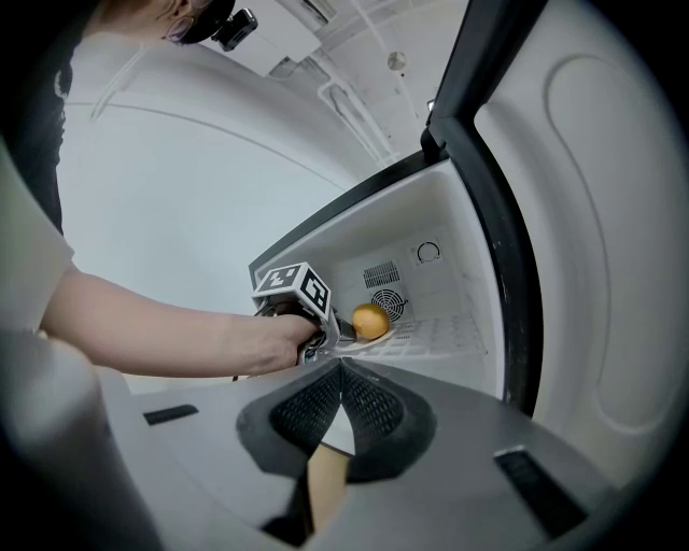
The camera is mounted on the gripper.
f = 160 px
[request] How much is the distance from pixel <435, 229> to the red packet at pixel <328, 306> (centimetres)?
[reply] No red packet in view, so I can't say.
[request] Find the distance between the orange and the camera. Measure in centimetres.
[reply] 28.9cm
